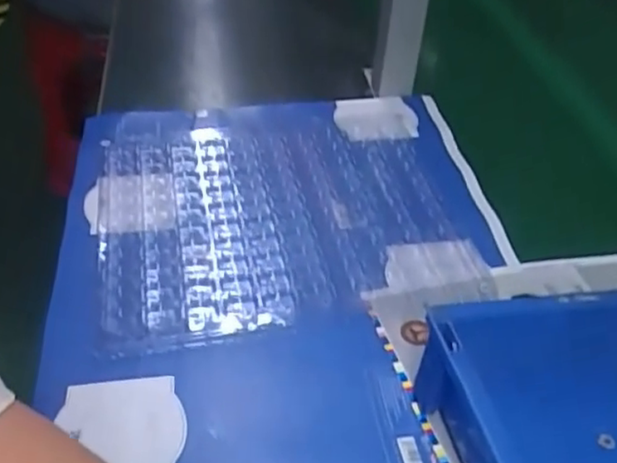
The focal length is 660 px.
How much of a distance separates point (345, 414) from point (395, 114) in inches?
15.19

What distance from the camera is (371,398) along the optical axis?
1.446 ft

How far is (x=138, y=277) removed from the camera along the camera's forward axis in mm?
501

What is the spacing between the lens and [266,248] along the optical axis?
0.536 meters

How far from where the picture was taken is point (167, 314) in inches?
18.90

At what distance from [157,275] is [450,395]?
0.236 metres

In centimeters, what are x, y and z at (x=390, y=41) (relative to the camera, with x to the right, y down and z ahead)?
(9.0, -21.2, 74.2)

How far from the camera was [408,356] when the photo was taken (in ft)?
1.535

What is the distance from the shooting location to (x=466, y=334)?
1.323 ft

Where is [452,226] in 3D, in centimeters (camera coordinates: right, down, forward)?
(12.4, -0.5, 58.1)

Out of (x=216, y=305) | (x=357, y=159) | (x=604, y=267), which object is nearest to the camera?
(x=216, y=305)

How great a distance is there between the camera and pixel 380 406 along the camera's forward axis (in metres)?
0.436

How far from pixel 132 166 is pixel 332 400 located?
11.98 inches

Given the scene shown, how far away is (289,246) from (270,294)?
0.161 ft

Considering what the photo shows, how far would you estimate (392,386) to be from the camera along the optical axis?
0.448 metres

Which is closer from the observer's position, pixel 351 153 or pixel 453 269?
pixel 453 269

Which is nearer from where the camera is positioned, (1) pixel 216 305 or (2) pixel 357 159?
(1) pixel 216 305

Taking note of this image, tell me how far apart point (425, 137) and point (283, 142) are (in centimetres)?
15.3

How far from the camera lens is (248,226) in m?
0.558

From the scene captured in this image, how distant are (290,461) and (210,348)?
0.324ft

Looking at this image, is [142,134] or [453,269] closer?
[453,269]

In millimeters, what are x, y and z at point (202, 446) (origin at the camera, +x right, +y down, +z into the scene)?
(-66, 135, 411)

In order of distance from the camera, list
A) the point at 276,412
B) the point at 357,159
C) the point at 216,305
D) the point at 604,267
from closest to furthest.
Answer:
the point at 276,412, the point at 216,305, the point at 604,267, the point at 357,159
